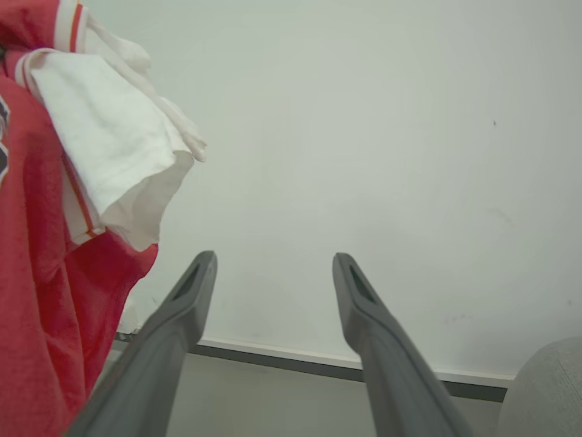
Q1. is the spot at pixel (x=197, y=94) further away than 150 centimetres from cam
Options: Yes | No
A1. No

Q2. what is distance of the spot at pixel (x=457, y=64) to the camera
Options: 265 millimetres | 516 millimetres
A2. 516 millimetres

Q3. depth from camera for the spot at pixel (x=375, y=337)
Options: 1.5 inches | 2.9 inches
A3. 2.9 inches

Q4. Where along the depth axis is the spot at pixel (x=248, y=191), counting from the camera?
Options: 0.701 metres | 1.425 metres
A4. 0.701 metres

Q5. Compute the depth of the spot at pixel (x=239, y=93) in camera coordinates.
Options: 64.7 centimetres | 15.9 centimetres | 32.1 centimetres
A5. 64.7 centimetres

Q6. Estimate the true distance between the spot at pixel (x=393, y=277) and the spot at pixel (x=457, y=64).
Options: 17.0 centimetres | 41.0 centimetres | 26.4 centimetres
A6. 41.0 centimetres

